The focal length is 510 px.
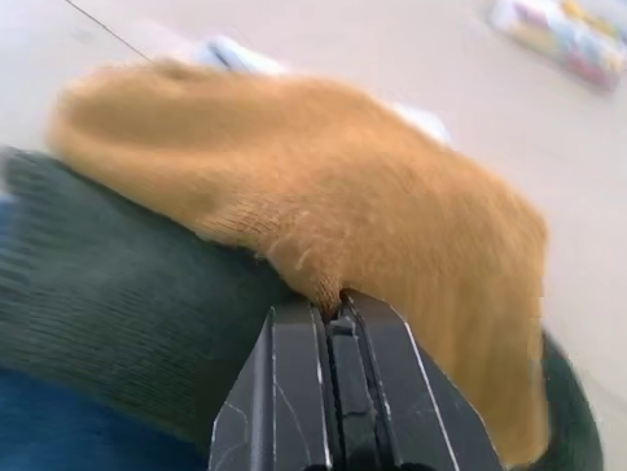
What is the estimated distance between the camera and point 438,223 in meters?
0.11

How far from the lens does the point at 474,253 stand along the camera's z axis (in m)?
0.11

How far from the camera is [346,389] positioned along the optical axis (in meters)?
0.07

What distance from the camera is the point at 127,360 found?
0.294ft

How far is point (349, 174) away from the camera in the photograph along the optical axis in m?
0.11

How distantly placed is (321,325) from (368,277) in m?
0.02

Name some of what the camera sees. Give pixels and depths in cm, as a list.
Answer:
- mustard-yellow sock (305, 165): 11.2 cm

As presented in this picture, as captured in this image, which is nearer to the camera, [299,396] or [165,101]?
[299,396]

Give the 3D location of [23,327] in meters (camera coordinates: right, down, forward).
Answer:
(-0.057, 0.018, 0.095)

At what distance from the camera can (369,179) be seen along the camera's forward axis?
108 millimetres

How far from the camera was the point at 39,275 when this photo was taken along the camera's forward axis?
0.10 m

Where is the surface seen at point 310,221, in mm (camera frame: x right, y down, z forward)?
(-1, -3, 97)

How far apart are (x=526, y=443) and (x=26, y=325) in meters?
0.11

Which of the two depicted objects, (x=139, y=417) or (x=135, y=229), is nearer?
(x=139, y=417)

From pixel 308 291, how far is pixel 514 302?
5.1 cm

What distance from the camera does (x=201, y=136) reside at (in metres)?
0.13

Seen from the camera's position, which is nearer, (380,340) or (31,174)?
(380,340)

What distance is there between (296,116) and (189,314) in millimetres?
61
